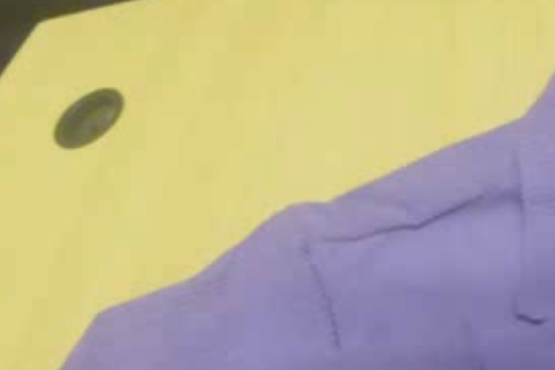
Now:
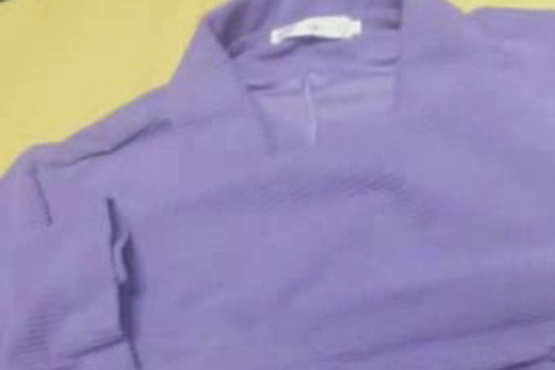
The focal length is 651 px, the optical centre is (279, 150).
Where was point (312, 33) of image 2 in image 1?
out of view
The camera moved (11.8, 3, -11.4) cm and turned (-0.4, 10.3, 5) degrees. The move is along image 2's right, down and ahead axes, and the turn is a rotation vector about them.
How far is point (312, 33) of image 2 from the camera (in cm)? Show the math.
Same point in image 1: out of view, so can't triangulate
Estimated depth ≈ 39.1 cm
